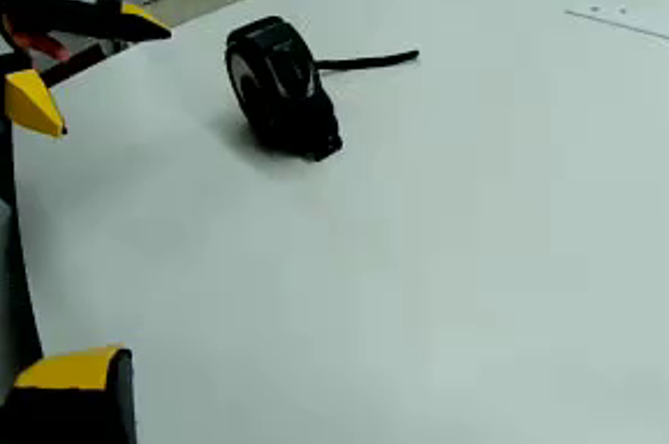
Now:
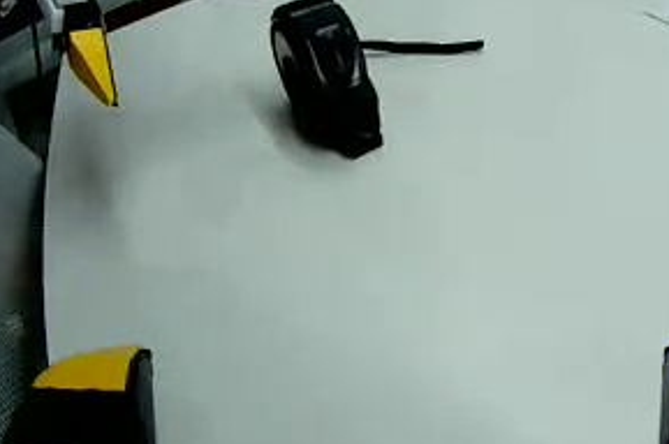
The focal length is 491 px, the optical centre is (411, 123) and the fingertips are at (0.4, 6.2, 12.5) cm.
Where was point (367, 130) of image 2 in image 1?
[329, 133]
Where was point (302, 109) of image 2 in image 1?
[262, 123]
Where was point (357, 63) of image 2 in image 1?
[312, 74]
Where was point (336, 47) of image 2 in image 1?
[293, 59]
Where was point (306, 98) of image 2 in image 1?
[266, 112]
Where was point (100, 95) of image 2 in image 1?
[47, 129]
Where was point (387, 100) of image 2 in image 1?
[341, 108]
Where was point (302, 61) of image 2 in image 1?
[261, 76]
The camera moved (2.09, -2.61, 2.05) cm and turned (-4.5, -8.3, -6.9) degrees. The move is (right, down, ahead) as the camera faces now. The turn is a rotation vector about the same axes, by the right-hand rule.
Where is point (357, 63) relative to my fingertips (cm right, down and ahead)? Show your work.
Match in image 1: (312, 74)
Lens distortion: small
Without the rotation = (312, 74) rotated by (4.5, 8.3, 6.9) degrees = (392, 29)
Disparity in x = 392 - 357 = 35 px
Pixels from centre = 392 - 411 = -19 px
Depth = (focal length × move right - pixels from centre × move ahead) / disparity = (491 × 2.09 - (-19) × 2.05) / 35 = (1026.19 - (-38.95)) / 35 = 1065.14 / 35 = 30.4 cm
Right of the camera = (x - centre x) × depth / focal length = (357 - 411) × 30.4 / 491 = -3.3 cm
Down from the camera = (y - centre y) × depth / focal length = (63 - 123) × 30.4 / 491 = -3.7 cm
Offset = (right, down, depth) - fingertips = (-3.3, -3.7, 30.4) - (0.4, 6.2, 12.5) = (-3.7, -9.9, 17.9) cm
Would the fingertips close on that exact spot? no
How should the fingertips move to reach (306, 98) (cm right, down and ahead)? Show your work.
Match in image 1: (266, 112)
Lens distortion: small
Without the rotation = (266, 112) rotated by (4.5, 8.3, 6.9) degrees = (344, 61)
Disparity in x = 344 - 306 = 38 px
Pixels from centre = 344 - 411 = -67 px
Depth = (focal length × move right - pixels from centre × move ahead) / disparity = (491 × 2.09 - (-67) × 2.05) / 38 = (1026.19 - (-137.35)) / 38 = 1163.54 / 38 = 30.6 cm
Right of the camera = (x - centre x) × depth / focal length = (306 - 411) × 30.6 / 491 = -6.5 cm
Down from the camera = (y - centre y) × depth / focal length = (98 - 123) × 30.6 / 491 = -1.6 cm
Offset = (right, down, depth) - fingertips = (-6.5, -1.6, 30.6) - (0.4, 6.2, 12.5) = (-6.9, -7.8, 18.1) cm
Would the fingertips close on that exact spot? no
